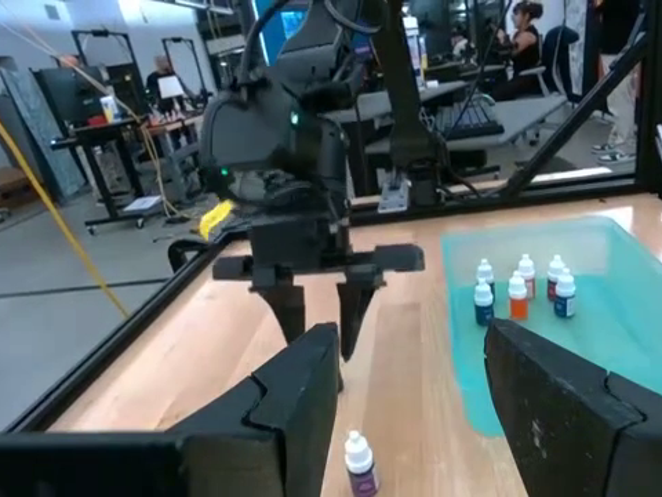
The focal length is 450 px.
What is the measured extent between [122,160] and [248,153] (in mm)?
4261

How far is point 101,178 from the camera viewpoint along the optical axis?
3.956 meters

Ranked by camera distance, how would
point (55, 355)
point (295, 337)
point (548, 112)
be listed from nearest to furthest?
point (295, 337) → point (548, 112) → point (55, 355)

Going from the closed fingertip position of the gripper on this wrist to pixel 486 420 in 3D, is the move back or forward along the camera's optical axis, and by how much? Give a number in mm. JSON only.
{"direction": "forward", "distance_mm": 203}

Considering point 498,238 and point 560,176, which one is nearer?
point 498,238

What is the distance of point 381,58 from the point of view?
2.019 ft

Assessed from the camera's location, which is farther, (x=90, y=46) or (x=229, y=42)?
(x=229, y=42)

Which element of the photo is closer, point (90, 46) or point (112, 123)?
point (112, 123)

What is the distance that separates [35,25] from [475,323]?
5.918 meters

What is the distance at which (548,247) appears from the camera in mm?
481

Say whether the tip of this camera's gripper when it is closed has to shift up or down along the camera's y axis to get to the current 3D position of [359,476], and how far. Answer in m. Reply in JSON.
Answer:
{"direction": "down", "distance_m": 0.125}

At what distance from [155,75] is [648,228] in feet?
16.948

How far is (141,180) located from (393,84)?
4418 mm

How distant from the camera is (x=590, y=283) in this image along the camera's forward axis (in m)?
0.465

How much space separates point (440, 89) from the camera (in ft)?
4.091

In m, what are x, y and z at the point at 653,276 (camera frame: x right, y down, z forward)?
(0.278, 0.024, 0.361)

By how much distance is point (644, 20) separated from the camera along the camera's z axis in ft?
1.966

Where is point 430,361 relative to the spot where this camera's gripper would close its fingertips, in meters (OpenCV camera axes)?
(0.074, 0.084, 0.299)

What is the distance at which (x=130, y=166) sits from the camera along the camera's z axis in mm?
4163

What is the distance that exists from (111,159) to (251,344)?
439.9cm

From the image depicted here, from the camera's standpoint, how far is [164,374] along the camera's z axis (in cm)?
47.8

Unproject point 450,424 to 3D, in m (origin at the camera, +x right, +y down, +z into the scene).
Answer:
(0.091, 0.134, 0.332)

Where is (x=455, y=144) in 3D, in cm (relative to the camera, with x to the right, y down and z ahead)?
(28.1, -23.3, 98.3)

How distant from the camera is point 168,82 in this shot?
474.6 centimetres

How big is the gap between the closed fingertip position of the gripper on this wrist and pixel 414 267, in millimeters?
238

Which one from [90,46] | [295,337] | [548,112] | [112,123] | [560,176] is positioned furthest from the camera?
[90,46]

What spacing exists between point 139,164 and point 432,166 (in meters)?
4.398
